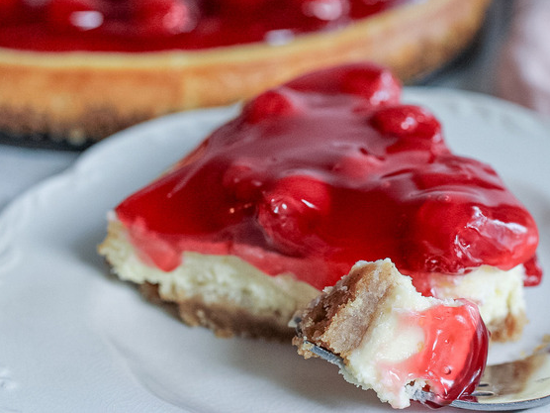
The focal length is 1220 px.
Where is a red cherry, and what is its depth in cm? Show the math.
Location: (468, 234)
Edges: (411, 232), (535, 238)
Apparent size = sqrt((535 - 411)^2 + (238 - 232)^2) = 124 px
Real size ≈ 2.2 cm
Distance = focal length * real size / apparent size = 1220 * 2.2 / 124 = 21.6 cm
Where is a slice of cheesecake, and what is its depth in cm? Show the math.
Location: (324, 212)
Edges: (108, 221), (517, 203)
Apparent size = sqrt((517 - 108)^2 + (221 - 203)^2) = 409 px
Real size ≈ 7.8 cm
Distance = focal length * real size / apparent size = 1220 * 7.8 / 409 = 23.3 cm
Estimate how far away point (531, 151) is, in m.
0.28
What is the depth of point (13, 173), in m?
0.29
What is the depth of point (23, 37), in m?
0.30
